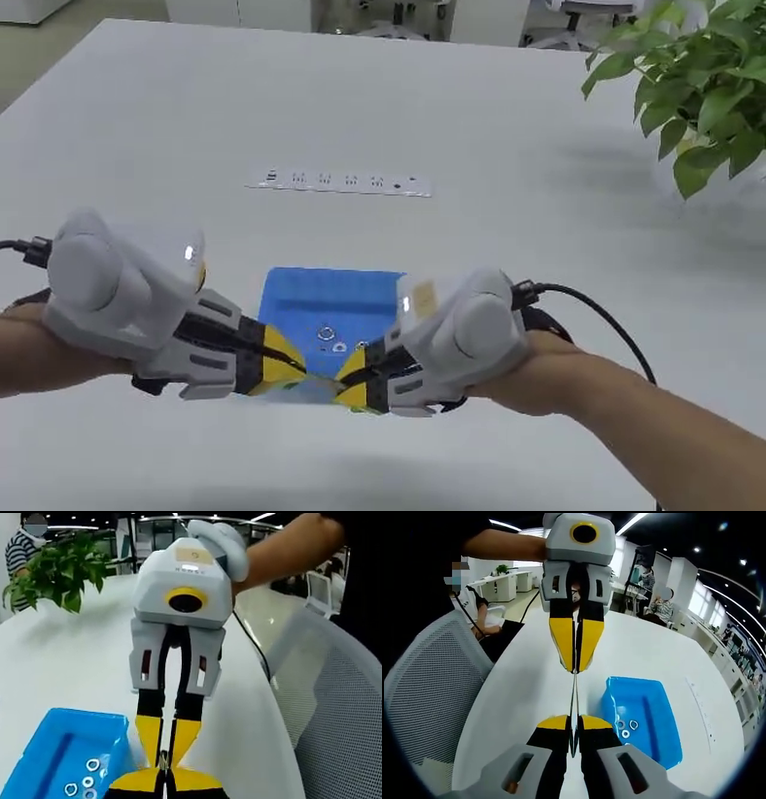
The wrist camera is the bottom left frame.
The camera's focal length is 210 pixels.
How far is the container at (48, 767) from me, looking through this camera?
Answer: About 7.7 inches.
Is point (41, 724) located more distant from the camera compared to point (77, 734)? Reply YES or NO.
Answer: NO.
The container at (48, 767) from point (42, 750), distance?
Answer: About 1.0 inches.
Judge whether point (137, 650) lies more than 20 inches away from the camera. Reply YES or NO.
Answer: NO.
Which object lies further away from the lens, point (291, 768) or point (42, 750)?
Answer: Point (291, 768).
